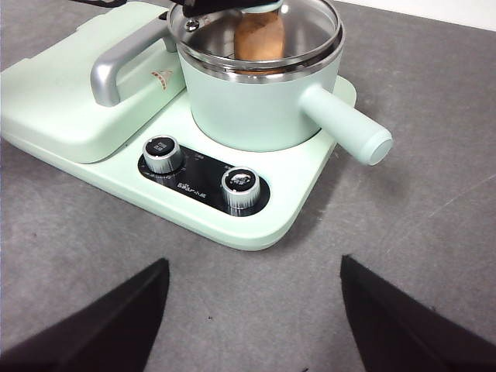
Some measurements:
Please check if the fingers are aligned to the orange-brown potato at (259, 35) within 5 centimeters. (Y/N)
N
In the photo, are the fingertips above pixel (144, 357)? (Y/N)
Y
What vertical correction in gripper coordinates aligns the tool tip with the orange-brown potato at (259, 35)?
up by 84 millimeters
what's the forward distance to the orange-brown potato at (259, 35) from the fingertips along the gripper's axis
242 millimeters
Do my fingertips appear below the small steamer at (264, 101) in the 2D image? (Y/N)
Y
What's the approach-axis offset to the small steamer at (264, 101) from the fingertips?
202 millimeters
